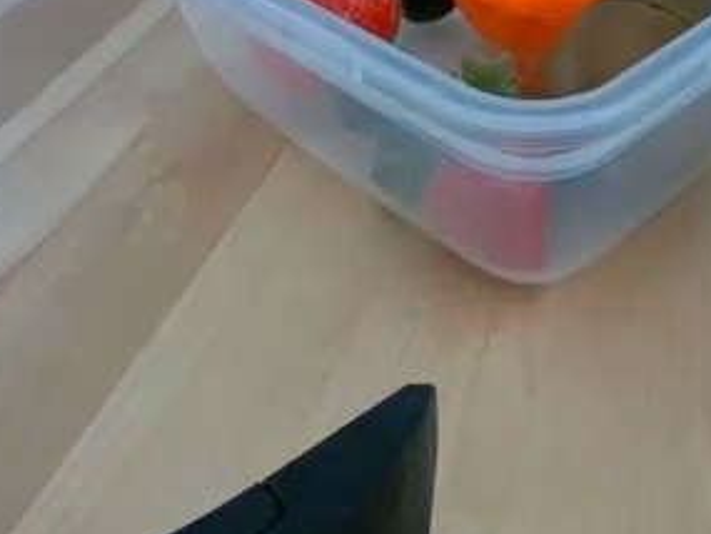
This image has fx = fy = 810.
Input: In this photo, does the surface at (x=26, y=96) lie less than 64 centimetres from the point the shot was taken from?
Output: yes
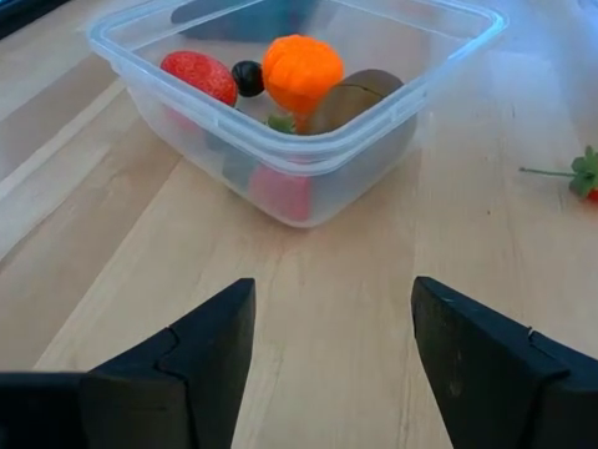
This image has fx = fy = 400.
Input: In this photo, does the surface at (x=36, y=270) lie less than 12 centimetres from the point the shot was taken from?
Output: no
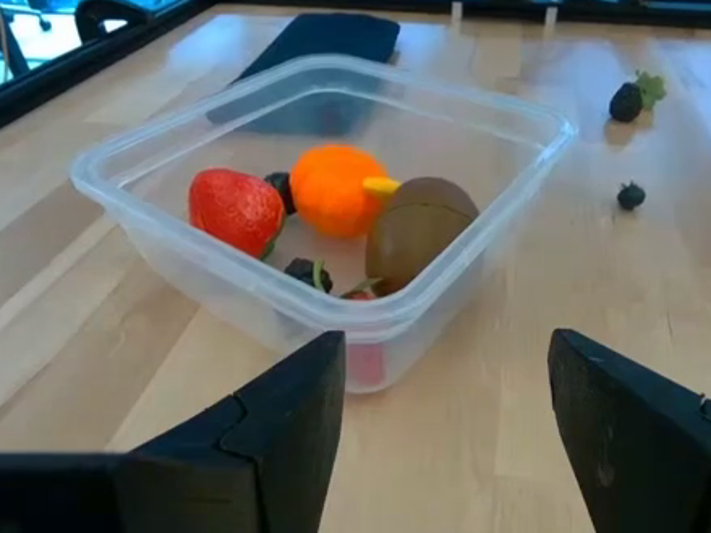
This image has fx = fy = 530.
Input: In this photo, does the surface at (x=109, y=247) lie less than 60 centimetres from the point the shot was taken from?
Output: yes
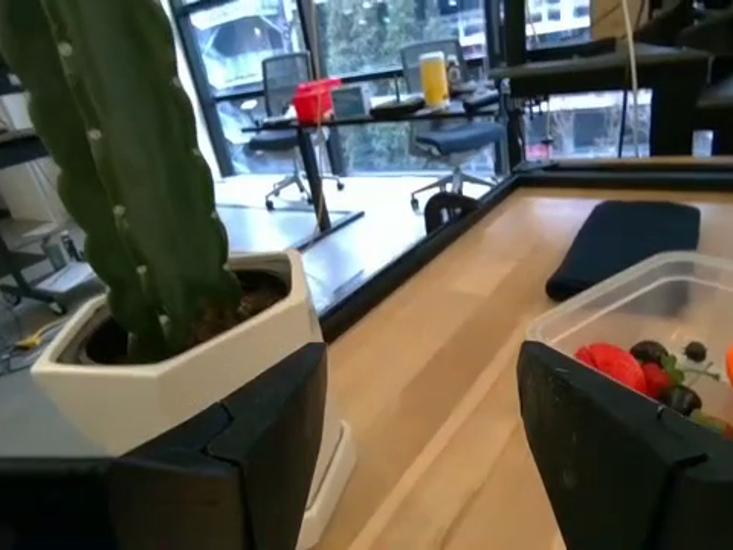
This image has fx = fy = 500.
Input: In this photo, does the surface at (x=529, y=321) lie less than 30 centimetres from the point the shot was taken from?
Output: no
